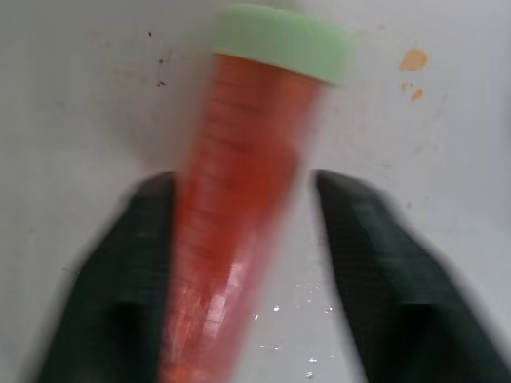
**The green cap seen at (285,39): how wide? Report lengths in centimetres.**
About 1.3 cm.

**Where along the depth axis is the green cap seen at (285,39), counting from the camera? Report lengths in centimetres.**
About 8.8 cm.

